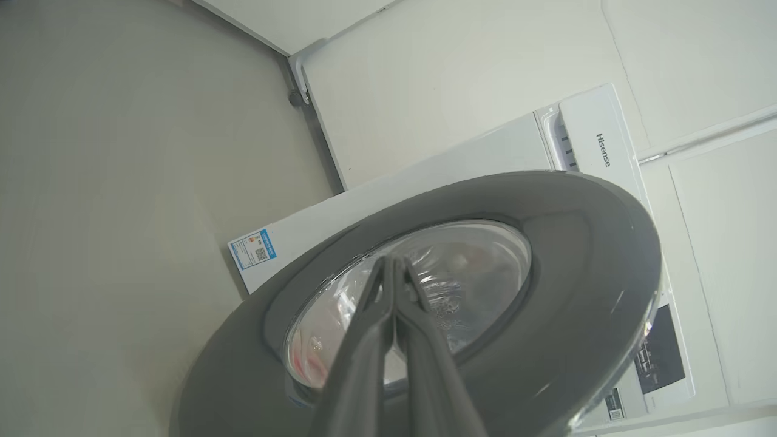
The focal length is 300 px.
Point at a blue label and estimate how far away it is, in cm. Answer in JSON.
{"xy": [254, 249], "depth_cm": 63.8}
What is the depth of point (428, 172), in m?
0.499
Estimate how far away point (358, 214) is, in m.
0.544
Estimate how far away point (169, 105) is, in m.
0.561
